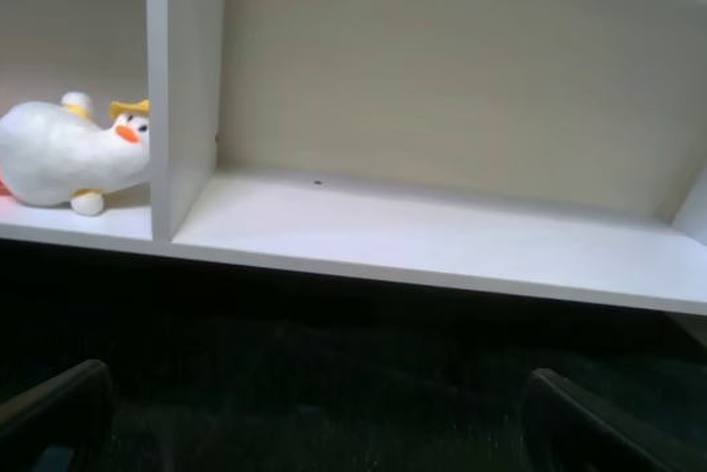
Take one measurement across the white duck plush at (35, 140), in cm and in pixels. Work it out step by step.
Physical span: about 7.3 cm
Opposite edges: (28, 204), (40, 102)
Span in the image = sqrt((40 - 28)^2 + (204 - 102)^2) = 103 px
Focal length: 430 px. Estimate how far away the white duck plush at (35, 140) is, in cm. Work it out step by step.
Depth = focal length * physical span / span in the image = 430 * 7.3 / 103 = 30.5 cm
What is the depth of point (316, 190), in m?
0.423
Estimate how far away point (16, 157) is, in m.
0.294
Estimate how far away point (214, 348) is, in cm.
33.8
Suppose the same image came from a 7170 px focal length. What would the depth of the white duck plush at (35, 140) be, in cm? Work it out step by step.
Depth = focal length * physical span / span in the image = 7170 * 7.3 / 103 = 508.2 cm
